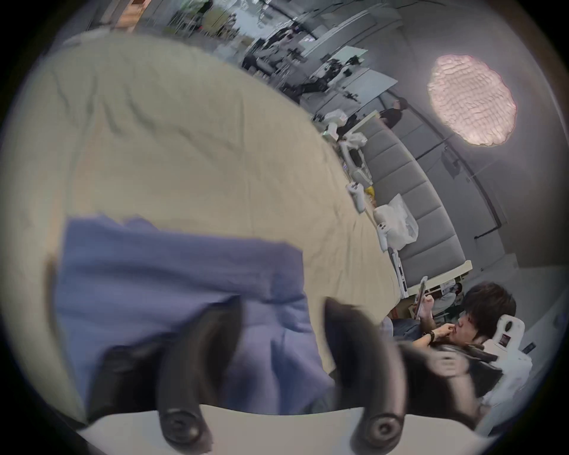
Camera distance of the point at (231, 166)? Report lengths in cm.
Estimated at 22.9 centimetres.
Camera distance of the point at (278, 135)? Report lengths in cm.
Estimated at 39.9 centimetres.
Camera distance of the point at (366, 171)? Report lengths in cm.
Estimated at 75.6 centimetres.
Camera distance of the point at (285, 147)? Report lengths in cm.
Estimated at 39.2 centimetres.
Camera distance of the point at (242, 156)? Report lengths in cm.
Estimated at 25.7 centimetres.
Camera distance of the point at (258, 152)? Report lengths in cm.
Estimated at 29.7 centimetres.
